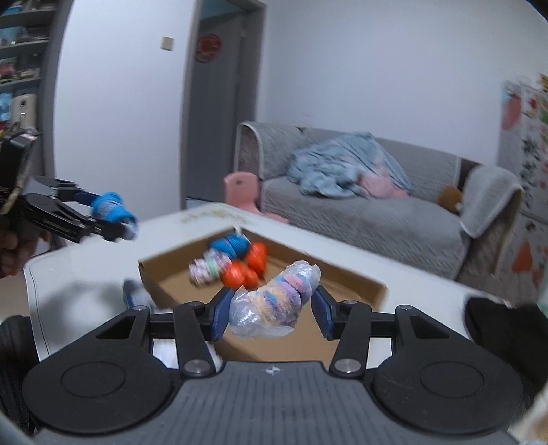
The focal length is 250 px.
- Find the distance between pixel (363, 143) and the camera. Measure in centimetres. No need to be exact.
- 154 centimetres, roughly.
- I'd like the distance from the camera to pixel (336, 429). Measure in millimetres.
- Maybe 34 millimetres.
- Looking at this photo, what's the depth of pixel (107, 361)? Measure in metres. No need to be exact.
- 0.05 metres, roughly.
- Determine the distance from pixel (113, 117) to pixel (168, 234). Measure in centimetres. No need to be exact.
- Just about 101 centimetres.
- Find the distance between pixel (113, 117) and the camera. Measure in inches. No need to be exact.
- Close to 43 inches.
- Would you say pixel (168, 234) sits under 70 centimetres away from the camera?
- yes
